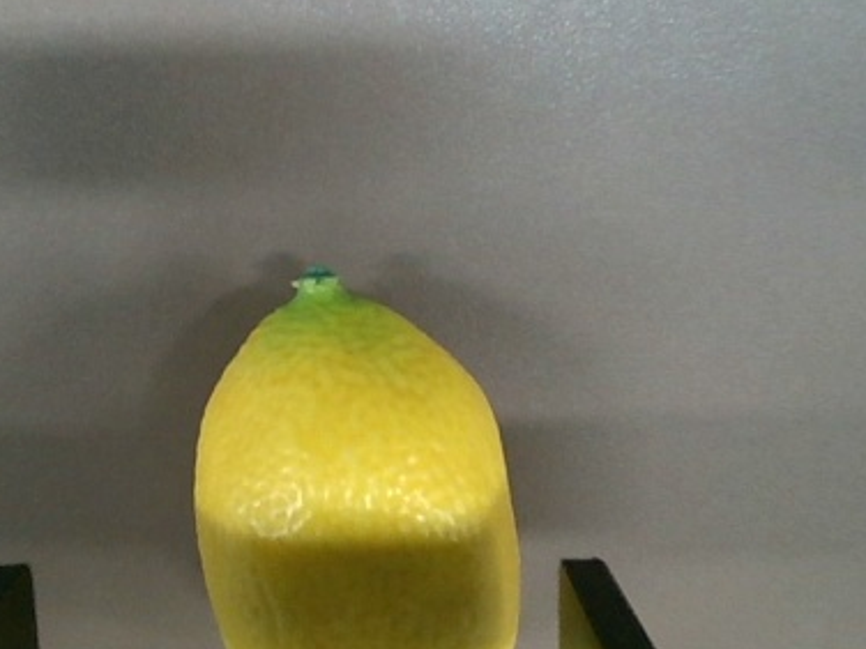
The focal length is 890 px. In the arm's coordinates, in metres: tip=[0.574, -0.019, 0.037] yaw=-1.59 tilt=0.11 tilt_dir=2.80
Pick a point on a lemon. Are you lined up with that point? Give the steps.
Lemon: pixel (348, 514)
Where the gripper would land: (298, 574)
Error right in the picture ~ 0.010 m
Error up in the picture ~ 0.020 m
Picture right, in the arm's axes = (cos(yaw), sin(yaw)) = (cos(-1.59), sin(-1.59)) = (-0.019, -1.000)
Picture up, in the arm's axes = (-sin(yaw), cos(yaw)) = (1.000, -0.019)
Move = error right * picture right + error up * picture up = 0.010 * (-0.019, -1.000) + 0.020 * (1.000, -0.019) = (0.020, -0.010) m
New position = tip + move = (0.574, -0.019) + (0.020, -0.010) = (0.594, -0.029) m
Length of the move = sqrt(0.020**2 + (-0.010)**2) = 0.022 m
Lined up (within 0.02 m)? 0.022 >= 0.02, so no
